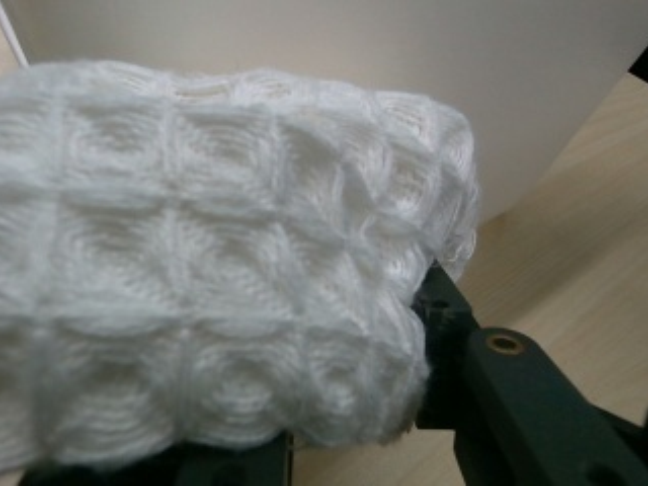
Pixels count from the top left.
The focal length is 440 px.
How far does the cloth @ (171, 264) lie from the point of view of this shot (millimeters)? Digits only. 53
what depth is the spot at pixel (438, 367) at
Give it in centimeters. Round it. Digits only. 8
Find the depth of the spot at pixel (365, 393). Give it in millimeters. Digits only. 64
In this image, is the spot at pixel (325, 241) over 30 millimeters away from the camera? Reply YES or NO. YES.
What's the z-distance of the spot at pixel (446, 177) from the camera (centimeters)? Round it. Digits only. 8
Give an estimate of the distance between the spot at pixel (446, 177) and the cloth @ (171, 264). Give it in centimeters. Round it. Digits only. 5
